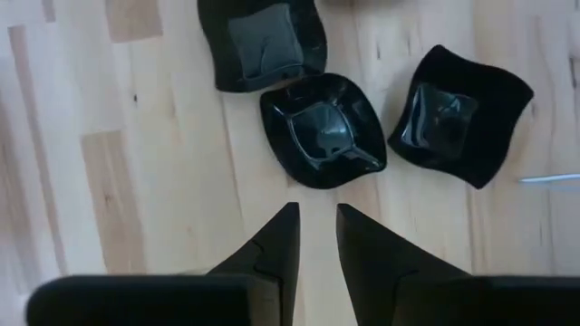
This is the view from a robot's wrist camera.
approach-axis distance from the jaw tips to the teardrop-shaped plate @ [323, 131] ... 0.140 m
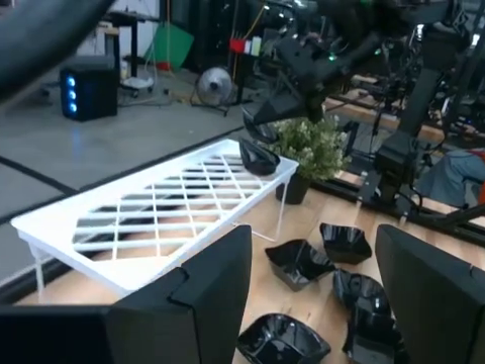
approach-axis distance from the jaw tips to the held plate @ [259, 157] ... 0.353 m
